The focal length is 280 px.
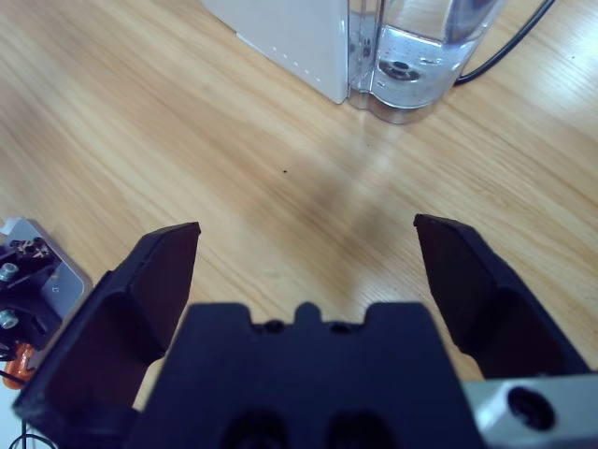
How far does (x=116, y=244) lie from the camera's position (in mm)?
264

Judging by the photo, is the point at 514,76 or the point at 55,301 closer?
the point at 514,76

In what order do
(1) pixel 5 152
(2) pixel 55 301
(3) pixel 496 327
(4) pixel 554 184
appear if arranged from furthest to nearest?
(1) pixel 5 152 > (2) pixel 55 301 > (4) pixel 554 184 > (3) pixel 496 327

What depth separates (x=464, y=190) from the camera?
224 mm

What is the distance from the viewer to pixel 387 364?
0.155 feet

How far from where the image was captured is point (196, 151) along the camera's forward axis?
26.0 centimetres

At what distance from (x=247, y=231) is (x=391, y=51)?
169mm

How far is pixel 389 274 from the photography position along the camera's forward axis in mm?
228

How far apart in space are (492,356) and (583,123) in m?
0.251

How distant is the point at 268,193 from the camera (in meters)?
0.247

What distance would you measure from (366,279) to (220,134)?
7.36 inches

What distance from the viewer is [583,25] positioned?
219 millimetres

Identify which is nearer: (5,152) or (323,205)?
(323,205)

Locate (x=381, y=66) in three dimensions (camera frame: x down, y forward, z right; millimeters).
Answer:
(-111, 181, 49)

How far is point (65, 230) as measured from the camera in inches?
10.76

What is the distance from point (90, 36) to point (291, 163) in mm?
270

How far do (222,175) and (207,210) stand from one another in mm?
35

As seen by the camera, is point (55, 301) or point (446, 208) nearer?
point (446, 208)

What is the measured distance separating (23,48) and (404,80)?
1.407 ft

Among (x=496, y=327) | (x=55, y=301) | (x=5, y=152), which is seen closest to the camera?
(x=496, y=327)

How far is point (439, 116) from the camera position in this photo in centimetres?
23.2

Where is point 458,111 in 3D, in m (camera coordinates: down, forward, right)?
(-0.104, 0.230, 0.126)

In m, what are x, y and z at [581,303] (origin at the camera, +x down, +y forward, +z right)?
(0.050, 0.206, 0.210)
